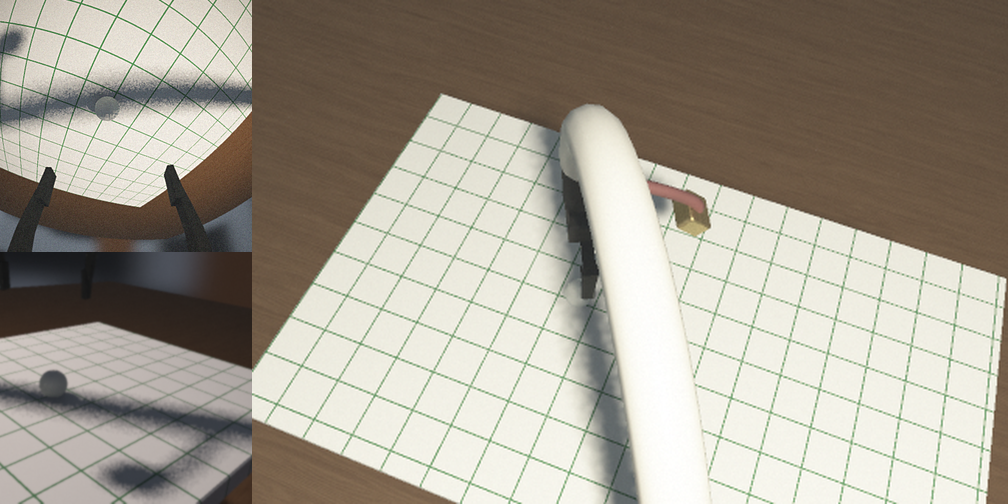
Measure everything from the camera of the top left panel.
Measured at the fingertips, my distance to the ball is 11 centimeters.
